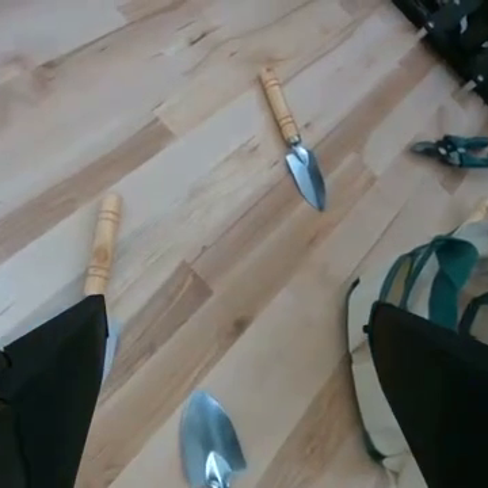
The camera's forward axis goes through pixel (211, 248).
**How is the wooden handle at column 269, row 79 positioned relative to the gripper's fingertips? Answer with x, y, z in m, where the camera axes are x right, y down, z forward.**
(0.056, -0.211, 0.387)

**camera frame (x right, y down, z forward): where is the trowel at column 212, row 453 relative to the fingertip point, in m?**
(-0.009, 0.141, 0.232)

